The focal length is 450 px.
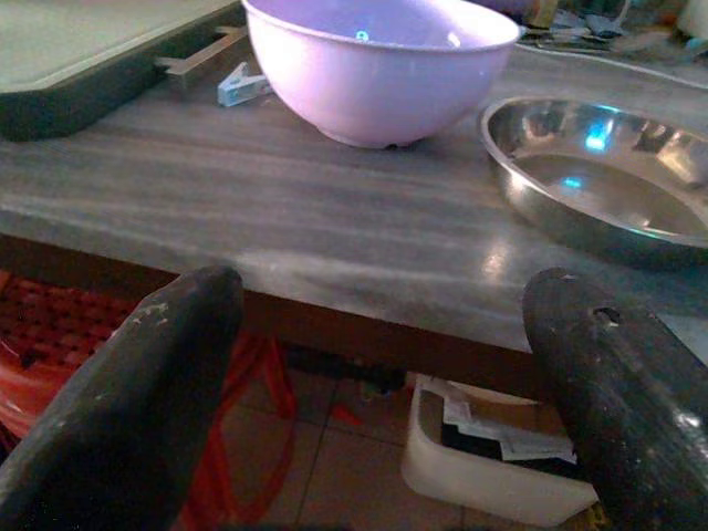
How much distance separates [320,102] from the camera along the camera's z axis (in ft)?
0.739

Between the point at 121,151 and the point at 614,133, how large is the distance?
0.271 metres

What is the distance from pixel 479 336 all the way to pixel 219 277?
0.113 m

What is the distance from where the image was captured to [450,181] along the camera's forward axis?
234 millimetres

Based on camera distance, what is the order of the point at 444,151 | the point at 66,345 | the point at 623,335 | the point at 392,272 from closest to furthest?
the point at 623,335 → the point at 392,272 → the point at 444,151 → the point at 66,345

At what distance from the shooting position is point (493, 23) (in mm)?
262

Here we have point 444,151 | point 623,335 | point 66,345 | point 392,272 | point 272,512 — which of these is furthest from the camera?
point 272,512

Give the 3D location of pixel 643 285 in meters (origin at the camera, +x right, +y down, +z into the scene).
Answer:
(0.121, 0.009, 0.189)

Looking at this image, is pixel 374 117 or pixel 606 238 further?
pixel 374 117

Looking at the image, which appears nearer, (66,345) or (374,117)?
(374,117)

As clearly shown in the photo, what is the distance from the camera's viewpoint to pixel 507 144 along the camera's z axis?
9.72 inches

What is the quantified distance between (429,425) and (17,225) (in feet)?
2.010

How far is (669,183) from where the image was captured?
24.6 centimetres

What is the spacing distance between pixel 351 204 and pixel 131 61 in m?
0.165

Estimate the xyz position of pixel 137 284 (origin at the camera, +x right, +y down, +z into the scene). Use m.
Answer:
(-0.092, 0.009, 0.188)

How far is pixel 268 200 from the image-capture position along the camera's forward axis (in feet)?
0.672

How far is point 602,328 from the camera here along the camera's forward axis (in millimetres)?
73

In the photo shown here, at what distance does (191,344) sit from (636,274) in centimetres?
19.1

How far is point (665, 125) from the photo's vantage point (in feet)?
0.832

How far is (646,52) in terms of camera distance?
20.15 inches

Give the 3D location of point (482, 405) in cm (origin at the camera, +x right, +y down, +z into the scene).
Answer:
(18.9, 21.3, 67.7)

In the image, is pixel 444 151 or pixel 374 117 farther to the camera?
pixel 444 151

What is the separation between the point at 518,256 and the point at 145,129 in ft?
0.659
